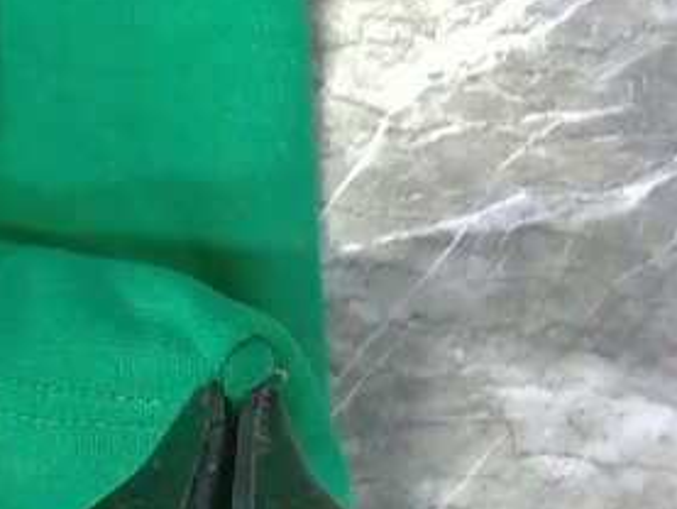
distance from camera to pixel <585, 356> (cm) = 20.7
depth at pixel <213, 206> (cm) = 18.8
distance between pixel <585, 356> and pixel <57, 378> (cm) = 11.0
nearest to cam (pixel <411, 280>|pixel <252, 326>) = pixel <252, 326>
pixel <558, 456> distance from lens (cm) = 21.4
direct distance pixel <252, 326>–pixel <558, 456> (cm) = 8.8
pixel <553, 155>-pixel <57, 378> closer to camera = pixel <57, 378>
